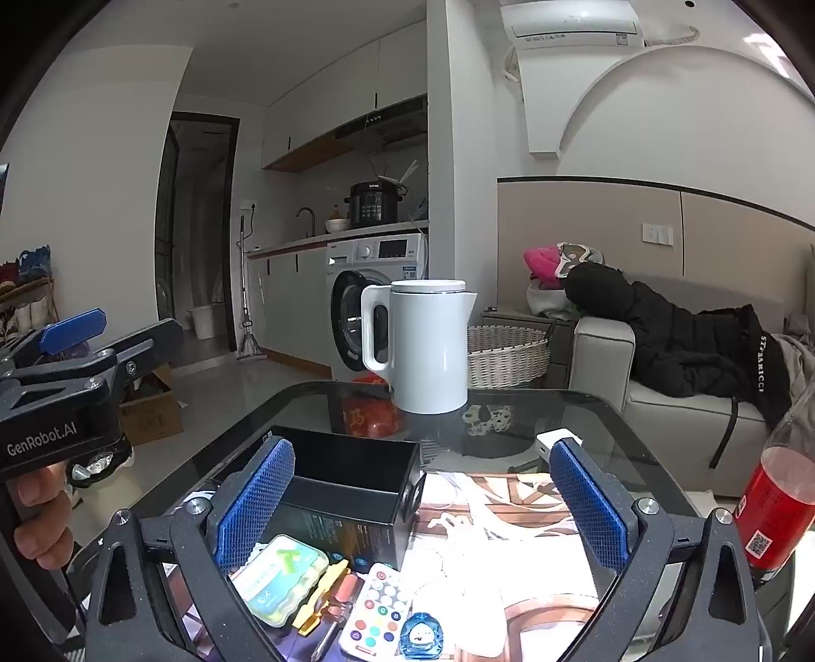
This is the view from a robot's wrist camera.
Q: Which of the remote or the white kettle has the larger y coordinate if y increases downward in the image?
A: The remote.
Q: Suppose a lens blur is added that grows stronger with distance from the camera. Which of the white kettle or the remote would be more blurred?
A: The white kettle.
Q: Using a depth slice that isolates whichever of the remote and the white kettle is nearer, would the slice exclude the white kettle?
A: Yes.
